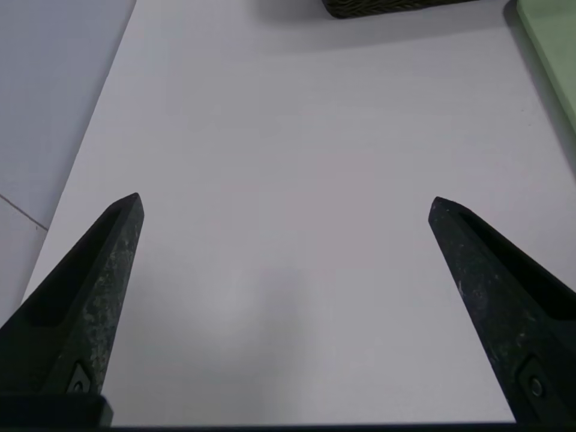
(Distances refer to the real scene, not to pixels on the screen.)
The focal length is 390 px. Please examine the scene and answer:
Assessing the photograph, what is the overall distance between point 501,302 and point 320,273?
0.183 metres

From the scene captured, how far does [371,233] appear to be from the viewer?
11.08 inches

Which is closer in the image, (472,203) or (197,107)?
(472,203)

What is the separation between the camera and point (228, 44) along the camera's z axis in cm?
42.3

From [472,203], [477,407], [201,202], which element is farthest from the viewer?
[201,202]

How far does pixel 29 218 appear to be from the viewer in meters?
0.315

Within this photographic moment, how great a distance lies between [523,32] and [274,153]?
0.253m

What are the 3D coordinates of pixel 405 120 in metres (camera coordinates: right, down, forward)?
(0.097, -0.080, 0.331)

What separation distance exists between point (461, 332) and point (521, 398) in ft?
0.541

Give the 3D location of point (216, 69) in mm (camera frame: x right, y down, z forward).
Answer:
(-76, -155, 404)

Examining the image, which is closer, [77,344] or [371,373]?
[77,344]

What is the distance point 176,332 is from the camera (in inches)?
10.33

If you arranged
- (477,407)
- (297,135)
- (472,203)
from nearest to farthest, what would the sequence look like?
(477,407) → (472,203) → (297,135)

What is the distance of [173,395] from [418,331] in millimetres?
159

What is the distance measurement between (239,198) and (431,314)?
0.163 meters

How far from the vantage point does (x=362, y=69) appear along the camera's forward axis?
36.9 cm

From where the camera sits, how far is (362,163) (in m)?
0.314

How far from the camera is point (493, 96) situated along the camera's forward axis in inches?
12.99

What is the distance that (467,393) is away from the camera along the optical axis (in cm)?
22.2

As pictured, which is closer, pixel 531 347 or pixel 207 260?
pixel 531 347

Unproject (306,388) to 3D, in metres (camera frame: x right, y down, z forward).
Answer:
(0.011, 0.104, 0.234)

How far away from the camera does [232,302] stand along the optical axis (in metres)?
0.268

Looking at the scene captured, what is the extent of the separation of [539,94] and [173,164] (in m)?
0.310
